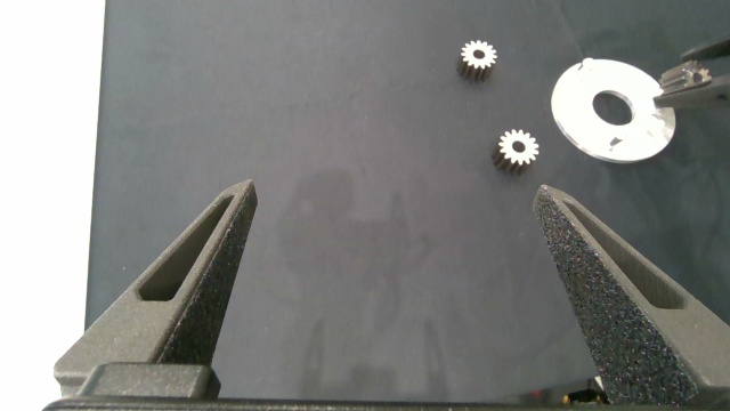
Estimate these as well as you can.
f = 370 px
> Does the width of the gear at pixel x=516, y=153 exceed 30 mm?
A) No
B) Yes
B)
